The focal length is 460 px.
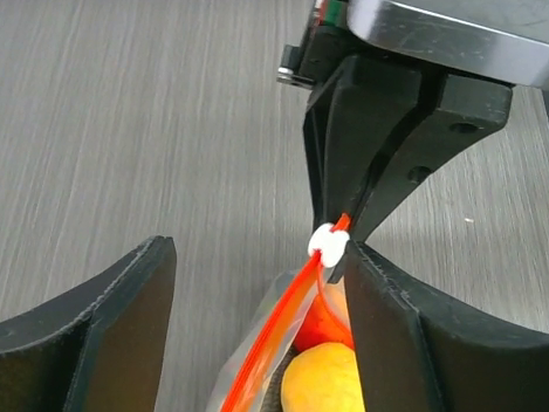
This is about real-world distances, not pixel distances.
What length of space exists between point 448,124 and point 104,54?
0.513 metres

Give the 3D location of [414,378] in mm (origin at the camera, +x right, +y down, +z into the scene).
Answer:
(25, 30, 82)

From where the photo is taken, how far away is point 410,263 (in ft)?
1.425

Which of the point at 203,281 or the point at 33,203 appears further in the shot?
the point at 33,203

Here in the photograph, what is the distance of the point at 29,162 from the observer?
497mm

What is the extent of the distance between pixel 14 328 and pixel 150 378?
50 mm

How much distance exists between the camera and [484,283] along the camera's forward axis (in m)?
0.424

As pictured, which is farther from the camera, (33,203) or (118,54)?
(118,54)

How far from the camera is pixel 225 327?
420 millimetres

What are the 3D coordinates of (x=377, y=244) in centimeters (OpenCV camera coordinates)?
(9.8, 3.6, 44.3)

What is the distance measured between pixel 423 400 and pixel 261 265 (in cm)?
36.5

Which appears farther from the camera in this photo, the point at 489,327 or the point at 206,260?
the point at 206,260

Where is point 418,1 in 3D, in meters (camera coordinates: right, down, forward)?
(0.027, -0.039, 0.086)

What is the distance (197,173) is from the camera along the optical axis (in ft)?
1.579

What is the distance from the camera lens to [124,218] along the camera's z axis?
466mm

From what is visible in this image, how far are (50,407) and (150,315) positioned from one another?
0.054m

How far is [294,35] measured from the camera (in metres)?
0.546

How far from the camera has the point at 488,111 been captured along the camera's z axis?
13.2 centimetres

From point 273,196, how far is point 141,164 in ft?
0.483

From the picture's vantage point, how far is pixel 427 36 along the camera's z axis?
94mm

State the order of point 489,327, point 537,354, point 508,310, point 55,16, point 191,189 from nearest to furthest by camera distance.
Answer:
point 537,354
point 489,327
point 508,310
point 191,189
point 55,16

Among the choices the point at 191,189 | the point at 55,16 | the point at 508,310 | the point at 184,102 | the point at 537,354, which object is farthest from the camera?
the point at 55,16

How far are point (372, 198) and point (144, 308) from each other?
4.04 inches
